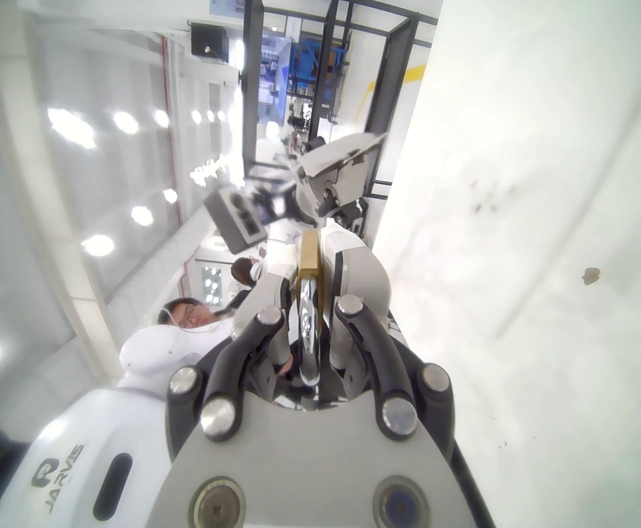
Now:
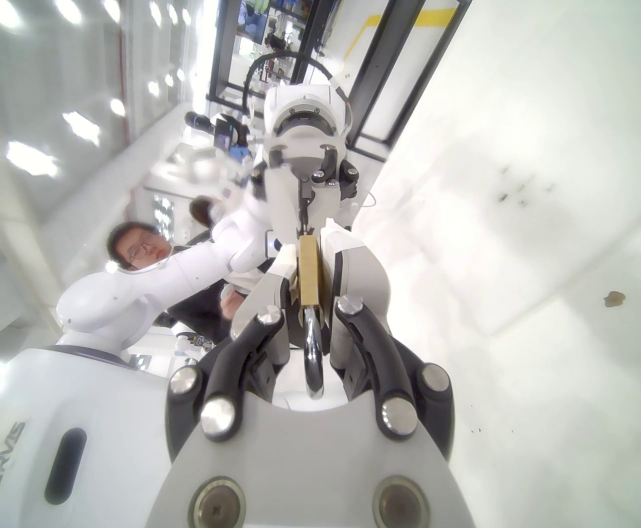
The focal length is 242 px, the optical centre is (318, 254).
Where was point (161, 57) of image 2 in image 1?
[203, 151]
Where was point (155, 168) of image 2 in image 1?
[204, 241]
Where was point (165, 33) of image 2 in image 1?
[205, 131]
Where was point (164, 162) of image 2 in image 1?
[211, 235]
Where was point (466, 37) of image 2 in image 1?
[427, 86]
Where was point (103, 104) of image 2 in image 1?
[159, 195]
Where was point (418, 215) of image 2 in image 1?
[417, 240]
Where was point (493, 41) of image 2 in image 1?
[446, 83]
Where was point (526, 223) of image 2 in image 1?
[500, 225]
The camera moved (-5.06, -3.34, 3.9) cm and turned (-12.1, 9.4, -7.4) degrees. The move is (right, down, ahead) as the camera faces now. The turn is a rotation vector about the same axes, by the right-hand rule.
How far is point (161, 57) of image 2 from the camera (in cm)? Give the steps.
Match in image 1: (203, 151)
Lens distortion: too large to triangulate
Depth by eye: about 392.8 cm
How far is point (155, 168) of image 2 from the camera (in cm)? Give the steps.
Match in image 1: (204, 241)
Lens distortion: small
With the camera's turn undone = (204, 241) rotated by (12.1, -9.4, 7.4) degrees = (151, 164)
Shift in x = 151 - 155 = -4 px, too small to triangulate
Depth by eye: about 432.3 cm
